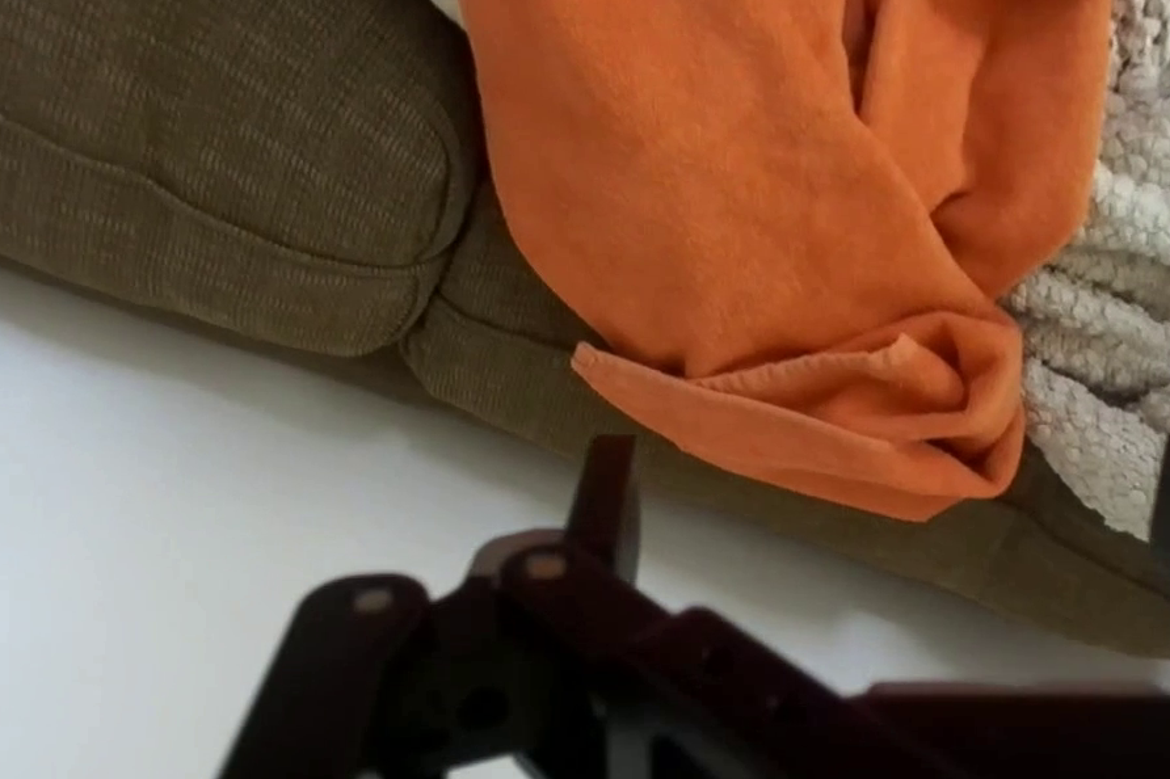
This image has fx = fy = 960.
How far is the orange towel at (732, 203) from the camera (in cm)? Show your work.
Physical size ≈ 30.0 cm
Edge pixels: (503, 203), (1084, 203)
Size in pixels = 1084 - 503 = 581 px
Depth = focal length * physical size / size in pixels = 960 * 30.0 / 581 = 49.6 cm
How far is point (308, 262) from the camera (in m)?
0.52
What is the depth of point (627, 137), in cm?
46.0
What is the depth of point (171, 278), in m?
0.52
